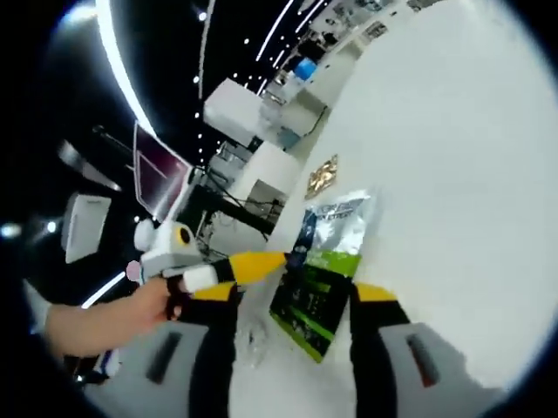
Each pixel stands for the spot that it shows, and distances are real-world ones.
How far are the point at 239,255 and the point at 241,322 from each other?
18.6cm

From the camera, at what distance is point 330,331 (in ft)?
0.371

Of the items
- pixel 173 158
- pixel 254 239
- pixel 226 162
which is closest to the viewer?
pixel 173 158

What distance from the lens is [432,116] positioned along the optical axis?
12.1 centimetres

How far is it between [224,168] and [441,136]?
5372mm

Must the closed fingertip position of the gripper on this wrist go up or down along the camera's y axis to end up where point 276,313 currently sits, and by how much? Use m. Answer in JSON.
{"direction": "down", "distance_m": 0.069}

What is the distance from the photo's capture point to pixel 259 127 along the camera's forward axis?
4.013 m

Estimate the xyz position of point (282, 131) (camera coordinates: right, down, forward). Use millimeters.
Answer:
(-223, -1672, 3925)

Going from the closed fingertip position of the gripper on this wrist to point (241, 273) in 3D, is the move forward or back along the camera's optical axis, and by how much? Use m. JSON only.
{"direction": "forward", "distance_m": 0.024}

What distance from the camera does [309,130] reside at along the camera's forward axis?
3464 mm

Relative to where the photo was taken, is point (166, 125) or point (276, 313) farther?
point (166, 125)

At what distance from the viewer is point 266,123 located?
4.037 m

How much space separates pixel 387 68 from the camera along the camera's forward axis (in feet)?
0.828

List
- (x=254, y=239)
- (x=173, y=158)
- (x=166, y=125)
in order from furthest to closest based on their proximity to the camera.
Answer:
(x=166, y=125)
(x=254, y=239)
(x=173, y=158)

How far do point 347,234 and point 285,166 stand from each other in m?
1.748

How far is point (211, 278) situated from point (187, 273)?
0.026 m

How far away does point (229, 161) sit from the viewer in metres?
4.964

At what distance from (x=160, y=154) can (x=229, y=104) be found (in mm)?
4279

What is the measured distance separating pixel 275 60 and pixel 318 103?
2.319 m

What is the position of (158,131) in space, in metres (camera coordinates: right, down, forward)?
(-2.841, -1.543, 2.886)

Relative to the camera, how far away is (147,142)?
34.5 cm

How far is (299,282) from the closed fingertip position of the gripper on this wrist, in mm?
59

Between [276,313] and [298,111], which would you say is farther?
[298,111]

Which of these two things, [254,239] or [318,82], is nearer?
[254,239]

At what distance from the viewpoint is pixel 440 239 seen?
81 mm

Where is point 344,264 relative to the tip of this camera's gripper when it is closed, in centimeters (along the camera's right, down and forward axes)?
(3.3, -0.5, 1.5)

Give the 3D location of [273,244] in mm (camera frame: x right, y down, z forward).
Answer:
(-31, 67, 302)
